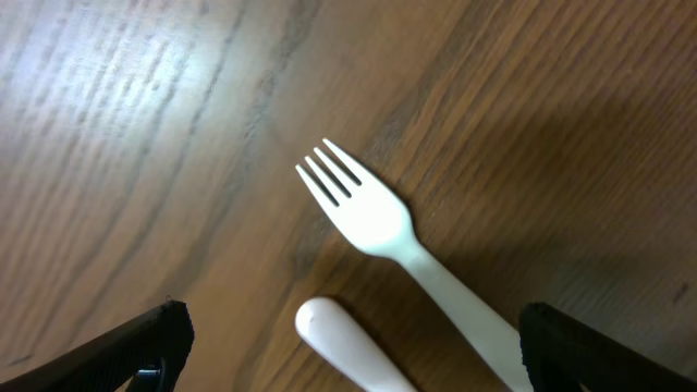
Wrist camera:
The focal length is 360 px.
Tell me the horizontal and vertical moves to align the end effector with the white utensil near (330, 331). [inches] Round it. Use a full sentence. The end effector points straight at the white utensil near (330, 331) after shifting 0 in to the left and 2 in down.
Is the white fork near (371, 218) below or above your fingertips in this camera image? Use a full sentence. In the camera image, the white fork near (371, 218) is above the fingertips.
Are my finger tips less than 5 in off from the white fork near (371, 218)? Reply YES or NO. YES
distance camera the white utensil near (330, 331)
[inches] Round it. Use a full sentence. The scene depth at the white utensil near (330, 331) is 6 in.
